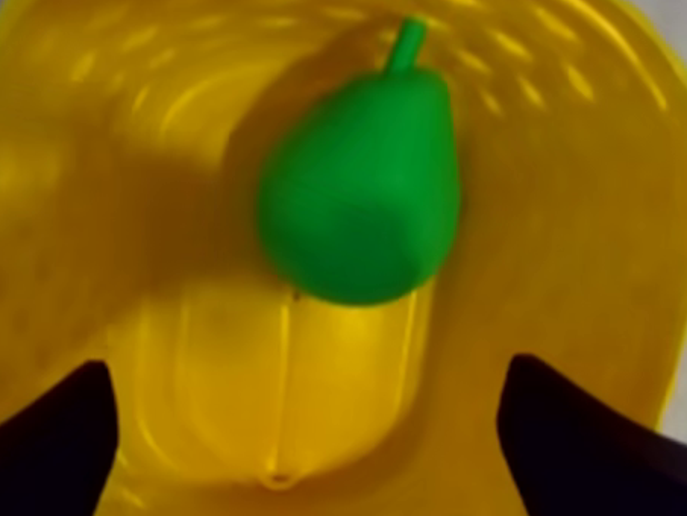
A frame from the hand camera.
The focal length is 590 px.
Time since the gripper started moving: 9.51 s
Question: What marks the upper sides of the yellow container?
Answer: Rows of small, light slots or spots

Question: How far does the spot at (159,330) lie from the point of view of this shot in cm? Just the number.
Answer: 21.8

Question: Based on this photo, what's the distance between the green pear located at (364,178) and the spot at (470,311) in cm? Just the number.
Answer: 8.8

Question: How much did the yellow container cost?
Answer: Can't tell from the photo

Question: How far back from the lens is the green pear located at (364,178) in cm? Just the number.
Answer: 17.4

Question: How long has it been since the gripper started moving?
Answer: It has been 9.51 seconds since the gripper started moving.

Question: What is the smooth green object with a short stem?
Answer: A toy pear

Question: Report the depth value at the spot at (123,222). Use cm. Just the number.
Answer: 18.6

